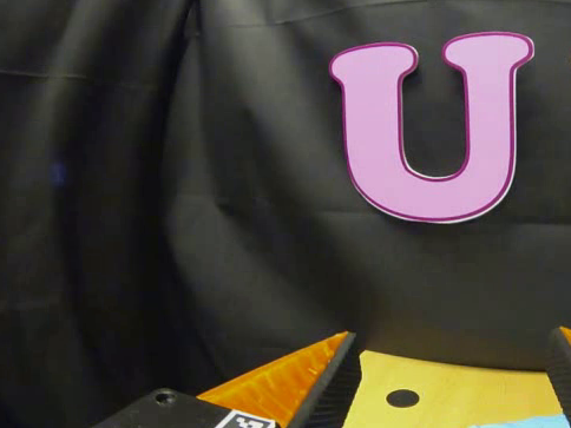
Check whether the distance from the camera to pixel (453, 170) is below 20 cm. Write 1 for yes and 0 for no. 0
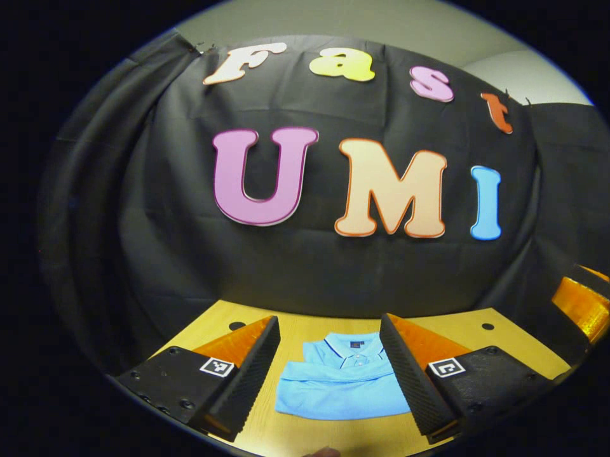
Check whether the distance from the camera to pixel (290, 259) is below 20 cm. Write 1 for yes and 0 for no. 0
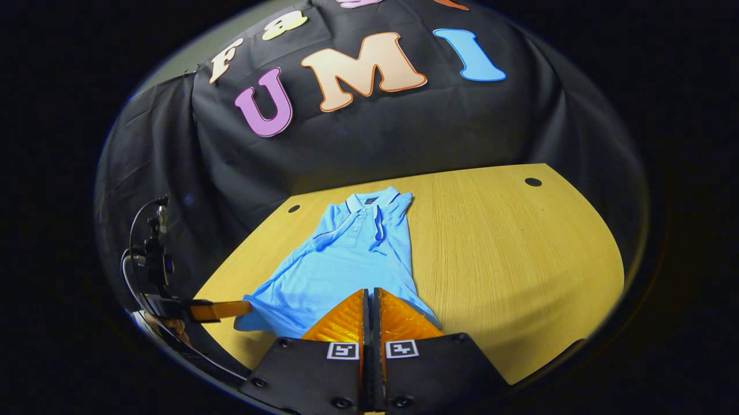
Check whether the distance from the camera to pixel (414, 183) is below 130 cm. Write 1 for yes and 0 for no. 1
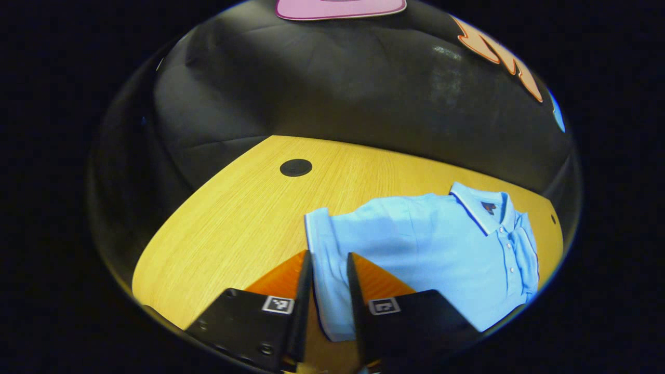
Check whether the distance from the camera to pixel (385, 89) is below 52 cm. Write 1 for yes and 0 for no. 1
